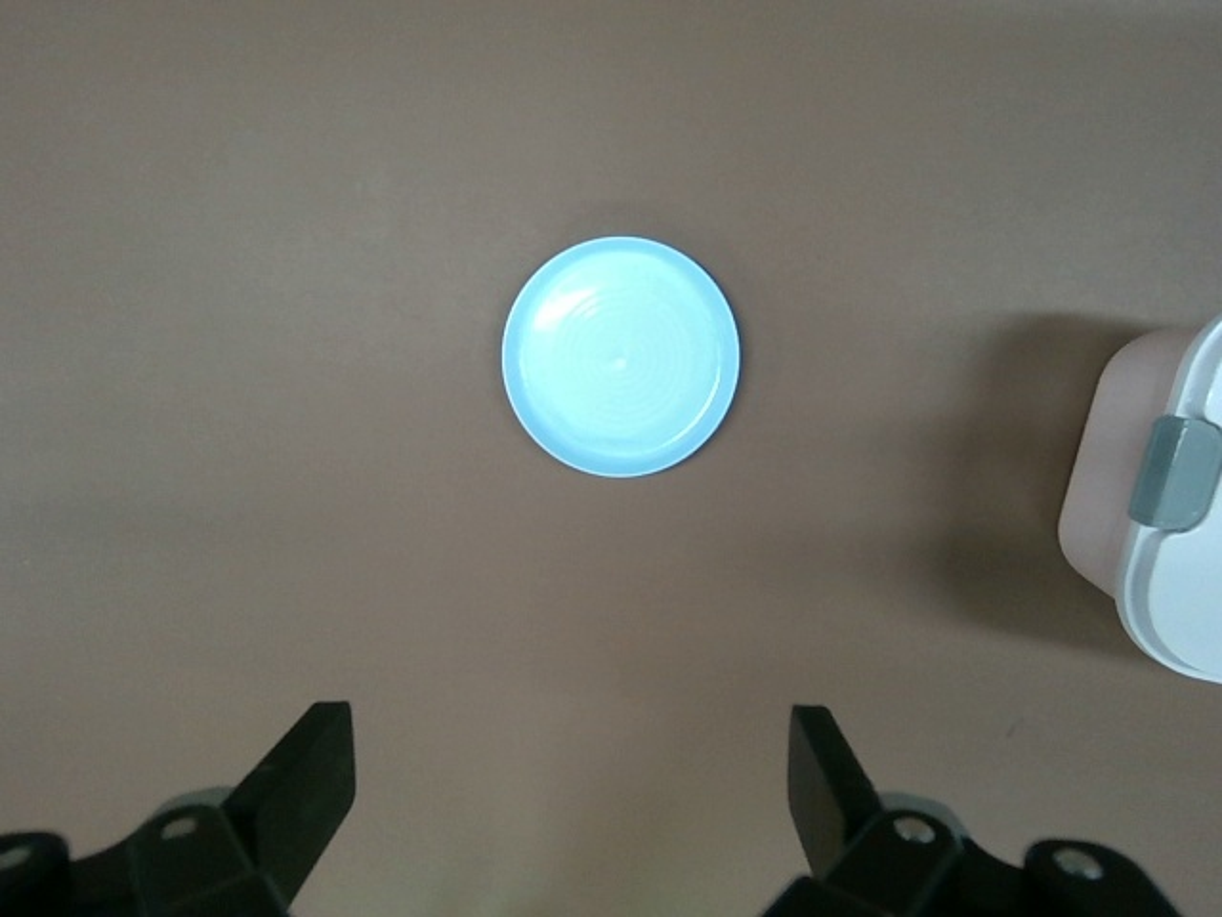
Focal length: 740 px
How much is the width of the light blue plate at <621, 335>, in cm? around 18.4 centimeters
